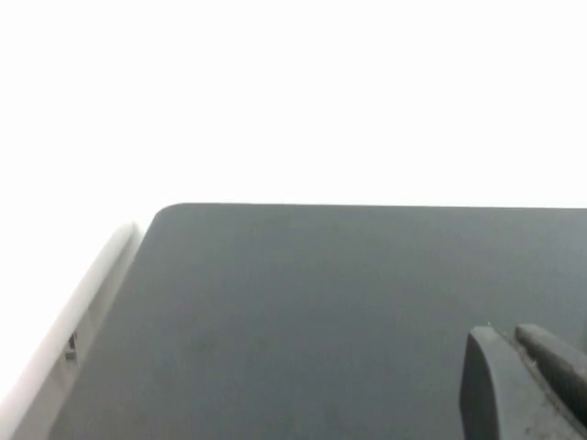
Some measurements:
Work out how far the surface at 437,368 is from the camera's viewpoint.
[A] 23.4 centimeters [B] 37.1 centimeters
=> [B] 37.1 centimeters
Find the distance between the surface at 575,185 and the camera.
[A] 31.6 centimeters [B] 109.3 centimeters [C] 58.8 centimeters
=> [C] 58.8 centimeters
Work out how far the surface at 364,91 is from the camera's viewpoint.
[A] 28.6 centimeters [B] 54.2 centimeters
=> [B] 54.2 centimeters
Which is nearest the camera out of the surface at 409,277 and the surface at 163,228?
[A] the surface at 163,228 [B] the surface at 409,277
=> [B] the surface at 409,277
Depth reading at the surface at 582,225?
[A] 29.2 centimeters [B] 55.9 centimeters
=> [B] 55.9 centimeters
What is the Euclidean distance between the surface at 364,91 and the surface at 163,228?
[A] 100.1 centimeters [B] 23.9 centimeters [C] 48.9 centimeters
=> [B] 23.9 centimeters
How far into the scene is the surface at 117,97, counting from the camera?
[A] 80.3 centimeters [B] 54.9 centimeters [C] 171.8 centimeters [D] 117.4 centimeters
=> [B] 54.9 centimeters
